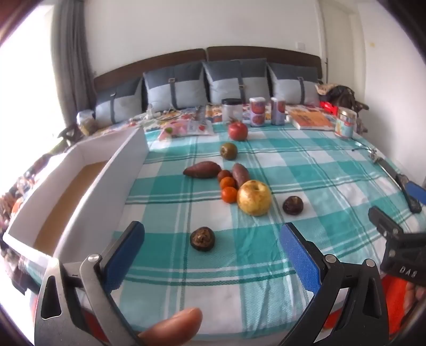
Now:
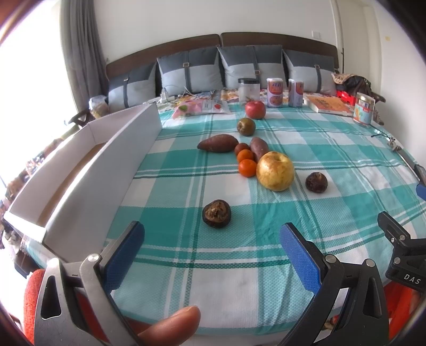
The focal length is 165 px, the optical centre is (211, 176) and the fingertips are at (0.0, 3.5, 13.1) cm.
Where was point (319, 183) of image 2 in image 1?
[295, 207]
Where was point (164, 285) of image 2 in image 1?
[161, 301]
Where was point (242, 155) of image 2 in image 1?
[225, 183]
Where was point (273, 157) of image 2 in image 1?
[251, 187]
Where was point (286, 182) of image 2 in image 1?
[263, 208]
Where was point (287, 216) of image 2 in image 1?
[265, 238]
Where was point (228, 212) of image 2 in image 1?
[212, 237]
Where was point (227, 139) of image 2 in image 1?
[210, 166]
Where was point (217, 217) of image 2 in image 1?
[203, 242]
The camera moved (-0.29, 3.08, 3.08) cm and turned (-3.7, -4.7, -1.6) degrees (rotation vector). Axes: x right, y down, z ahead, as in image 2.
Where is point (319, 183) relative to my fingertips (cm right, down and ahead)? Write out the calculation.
Match in image 1: (295, 207)
Lens distortion: too large to triangulate
Depth ≈ 22.2 cm
Right of the camera ≈ 17.2 cm
Down from the camera ≈ 1.2 cm
From the fingertips = (right, down, depth) − fingertips = (17.2, 1.2, 22.2) − (0.0, 3.5, 13.1) = (17.2, -2.3, 9.1) cm
Between the fingers? no
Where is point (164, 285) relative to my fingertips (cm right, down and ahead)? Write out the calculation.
Match in image 1: (161, 301)
Lens distortion: too large to triangulate
Depth ≈ 15.6 cm
Right of the camera ≈ -5.4 cm
Down from the camera ≈ 12.7 cm
From the fingertips = (right, down, depth) − fingertips = (-5.4, 12.7, 15.6) − (0.0, 3.5, 13.1) = (-5.4, 9.2, 2.5) cm
Between the fingers? no
